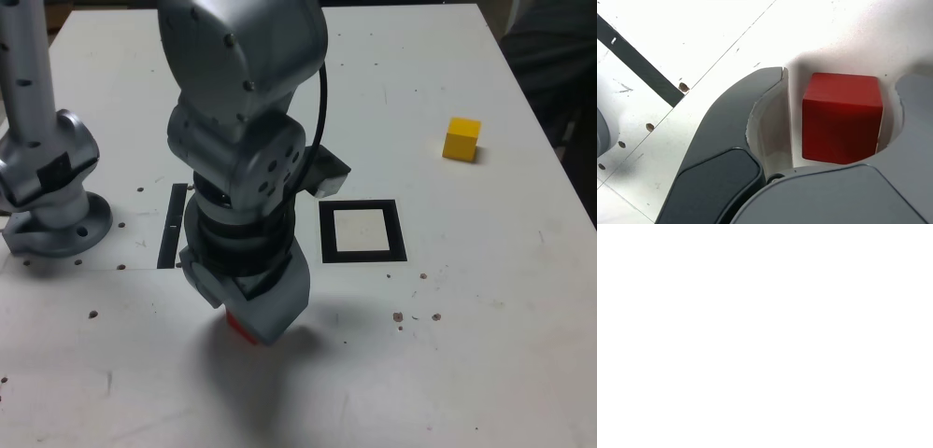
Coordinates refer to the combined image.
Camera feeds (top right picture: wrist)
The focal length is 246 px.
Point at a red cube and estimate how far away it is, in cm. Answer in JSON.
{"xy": [842, 120], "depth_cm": 12.5}
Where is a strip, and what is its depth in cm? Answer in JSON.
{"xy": [630, 54], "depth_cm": 19.3}
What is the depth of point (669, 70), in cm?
19.0
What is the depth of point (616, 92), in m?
0.22
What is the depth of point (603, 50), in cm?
19.8
